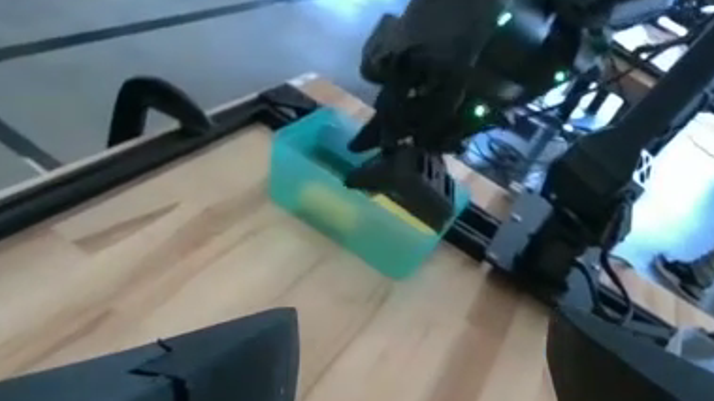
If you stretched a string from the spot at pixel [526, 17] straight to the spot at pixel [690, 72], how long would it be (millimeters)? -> about 276 millimeters
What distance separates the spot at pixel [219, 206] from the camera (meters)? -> about 0.570 meters
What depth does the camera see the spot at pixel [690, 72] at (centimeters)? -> about 55.4 centimeters
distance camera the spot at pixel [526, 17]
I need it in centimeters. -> about 36.7 centimeters
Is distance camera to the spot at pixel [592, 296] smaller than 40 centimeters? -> no
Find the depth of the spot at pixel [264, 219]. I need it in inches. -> about 22.9 inches
